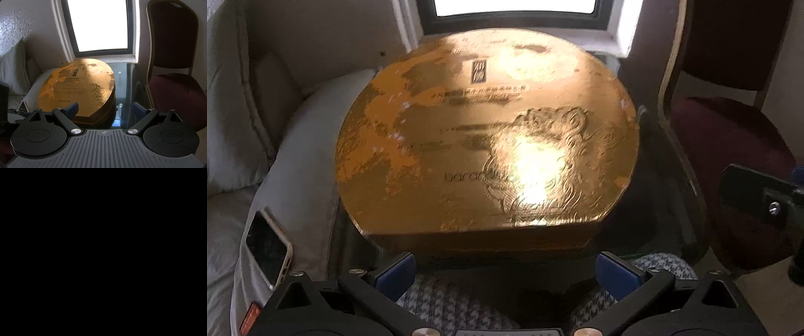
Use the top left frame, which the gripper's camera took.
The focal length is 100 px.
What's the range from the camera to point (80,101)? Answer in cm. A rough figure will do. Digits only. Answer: 34
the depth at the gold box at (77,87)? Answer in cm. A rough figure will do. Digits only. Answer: 38
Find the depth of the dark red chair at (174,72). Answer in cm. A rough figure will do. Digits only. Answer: 54
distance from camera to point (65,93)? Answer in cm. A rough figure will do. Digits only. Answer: 37
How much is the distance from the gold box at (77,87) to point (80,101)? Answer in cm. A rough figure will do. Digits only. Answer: 7
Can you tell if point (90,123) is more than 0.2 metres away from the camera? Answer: yes
